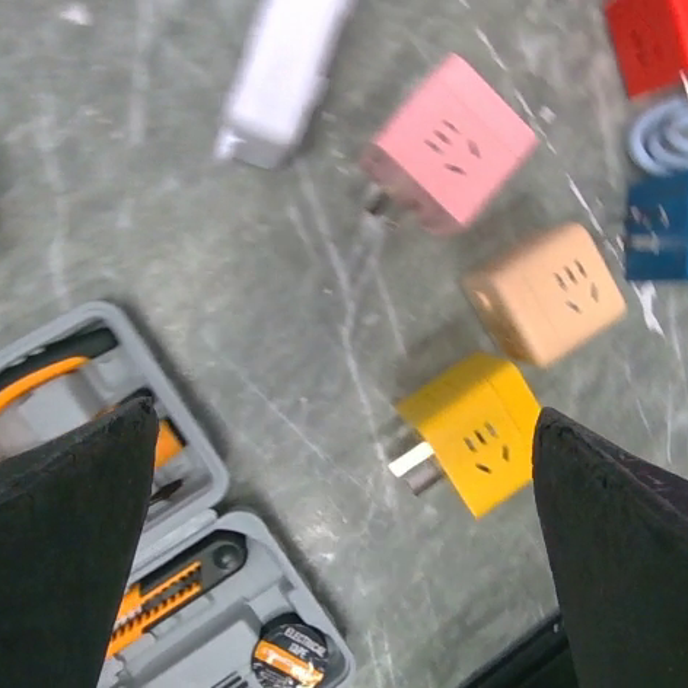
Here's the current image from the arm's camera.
Suppose the grey tool kit at (x=193, y=573) is dragged straight away from the yellow cube at (x=474, y=430). Which way does it move in the camera's view, left or right?

left

Plotting raw top-origin pixel (x, y) centers on a standard y-up chart, which point sits nearer the chart's bottom, the grey tool kit at (x=193, y=573) or the yellow cube at (x=474, y=430)?

the yellow cube

From the camera's viewpoint, would 'go left of the grey tool kit at (x=193, y=573)' be a good hint for finding the yellow cube at (x=474, y=430)?

no

